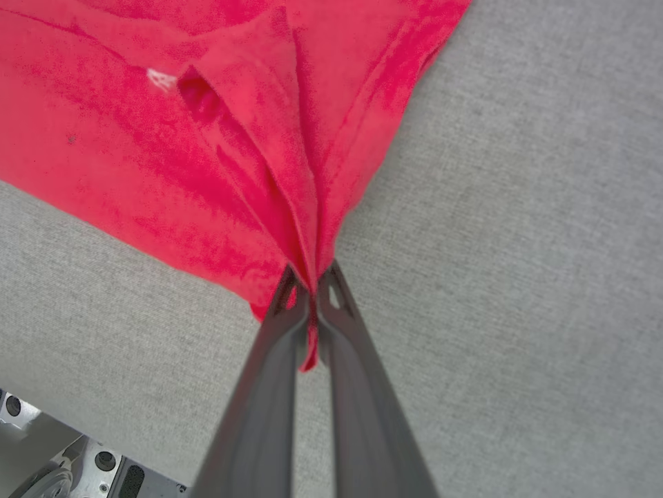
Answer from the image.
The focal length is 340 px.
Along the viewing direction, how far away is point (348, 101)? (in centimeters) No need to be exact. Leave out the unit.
13

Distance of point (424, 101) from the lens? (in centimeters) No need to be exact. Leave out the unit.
14

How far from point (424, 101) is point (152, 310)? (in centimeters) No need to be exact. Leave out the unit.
15

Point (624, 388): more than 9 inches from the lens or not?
No.

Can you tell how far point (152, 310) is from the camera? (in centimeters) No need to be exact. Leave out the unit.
15

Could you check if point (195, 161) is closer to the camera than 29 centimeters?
Yes.

